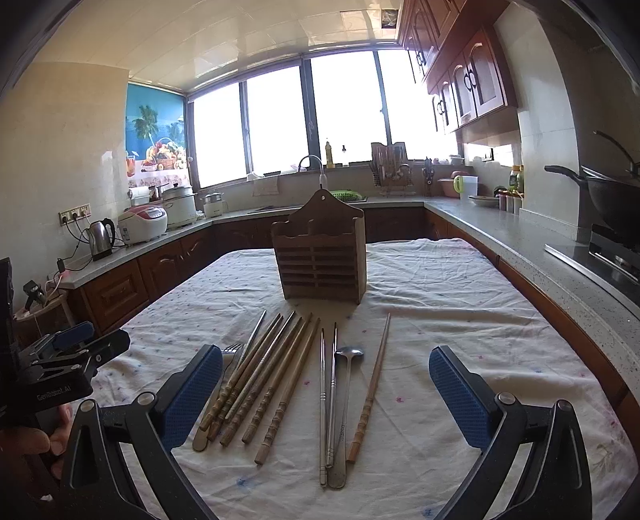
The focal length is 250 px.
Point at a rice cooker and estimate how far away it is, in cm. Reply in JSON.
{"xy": [141, 223], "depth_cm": 107.4}
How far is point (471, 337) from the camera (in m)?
0.272
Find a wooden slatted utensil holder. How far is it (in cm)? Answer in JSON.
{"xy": [321, 253], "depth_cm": 39.0}
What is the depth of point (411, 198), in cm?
147.7
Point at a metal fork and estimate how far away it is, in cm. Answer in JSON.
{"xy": [230, 351], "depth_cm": 30.7}
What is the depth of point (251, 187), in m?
2.022
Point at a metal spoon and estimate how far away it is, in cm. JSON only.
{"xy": [336, 477], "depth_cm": 13.9}
